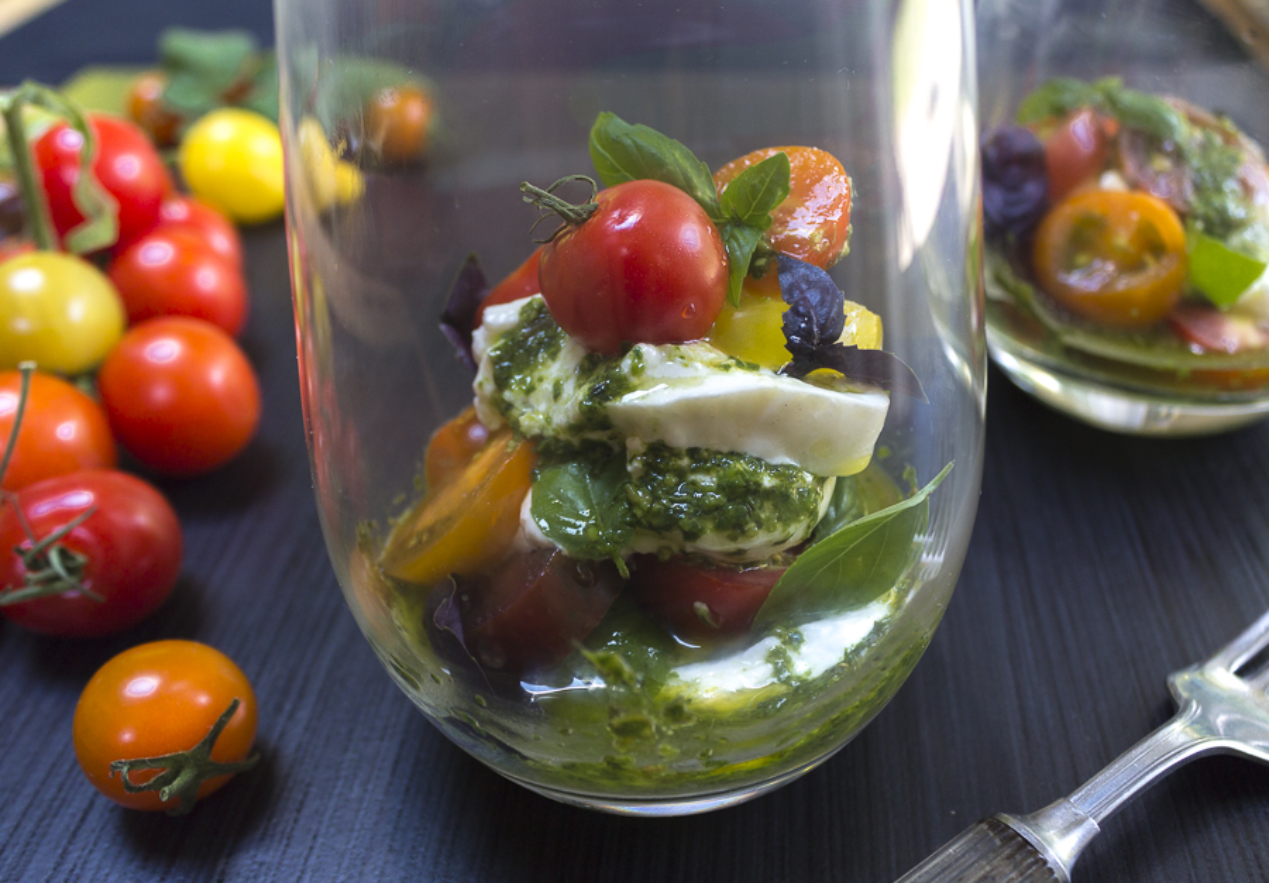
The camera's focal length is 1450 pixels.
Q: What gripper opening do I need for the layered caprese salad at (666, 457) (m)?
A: Roughly 0.08 m.
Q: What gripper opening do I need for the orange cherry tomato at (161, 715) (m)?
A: Roughly 0.03 m.
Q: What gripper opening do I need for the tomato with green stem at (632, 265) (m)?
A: Roughly 0.02 m.
